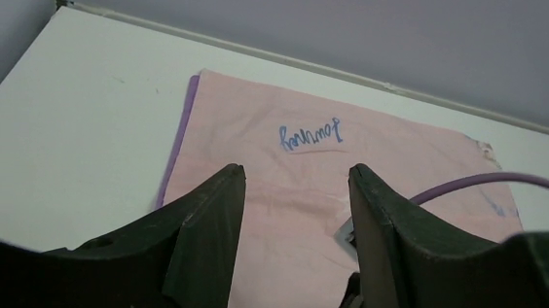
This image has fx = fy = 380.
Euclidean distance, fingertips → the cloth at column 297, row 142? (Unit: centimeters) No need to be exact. About 44 cm
